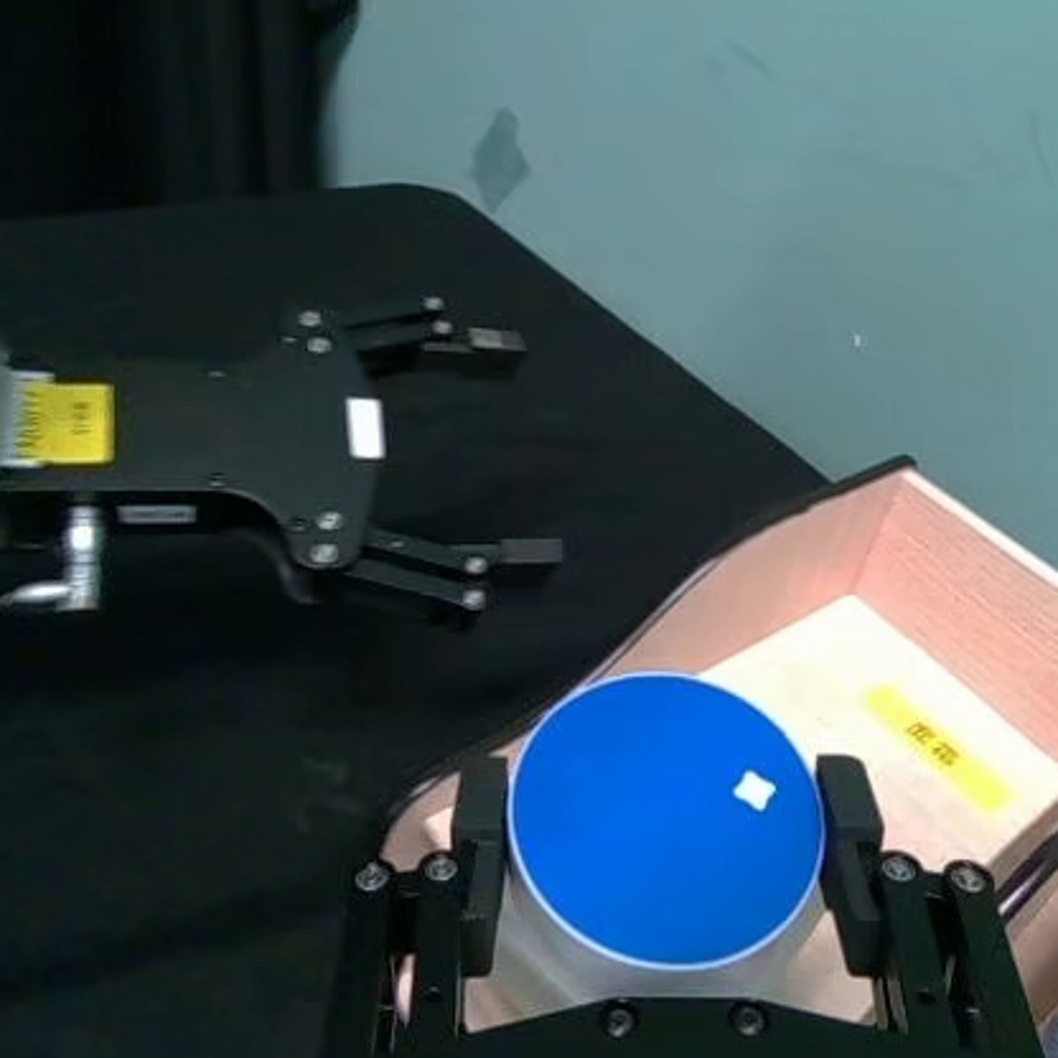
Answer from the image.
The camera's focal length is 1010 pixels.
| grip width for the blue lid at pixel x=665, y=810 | 4.6 centimeters |
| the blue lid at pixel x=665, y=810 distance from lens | 14.9 centimeters |
